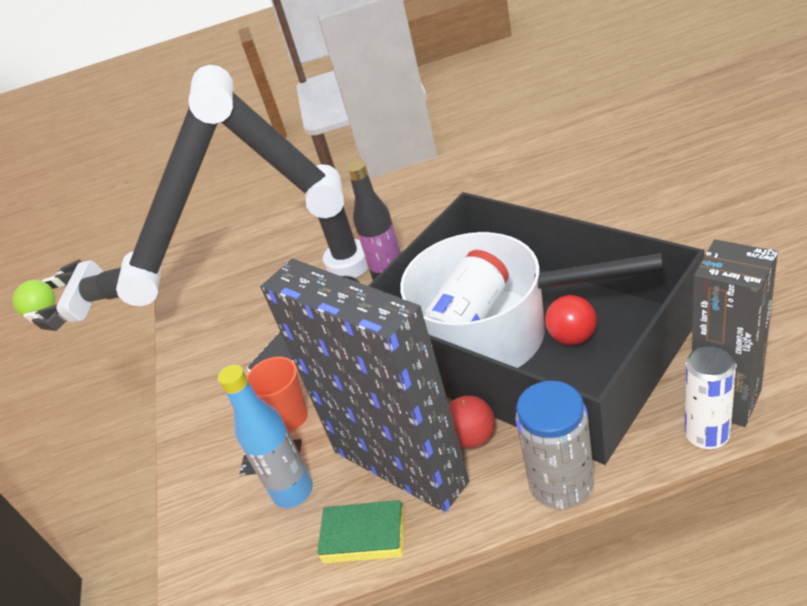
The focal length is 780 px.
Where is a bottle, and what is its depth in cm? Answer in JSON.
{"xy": [266, 442], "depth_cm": 95.2}
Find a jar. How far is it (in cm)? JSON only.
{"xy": [470, 289], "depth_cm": 110.3}
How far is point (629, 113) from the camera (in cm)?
157.2
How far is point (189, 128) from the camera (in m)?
1.156
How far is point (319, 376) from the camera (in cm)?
95.0
